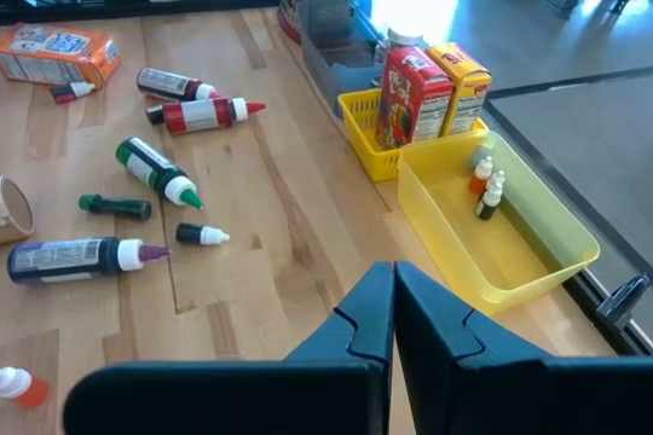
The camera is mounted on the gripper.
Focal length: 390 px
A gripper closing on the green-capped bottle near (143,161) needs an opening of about 31 mm.
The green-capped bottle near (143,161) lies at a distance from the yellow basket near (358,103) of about 248 mm.
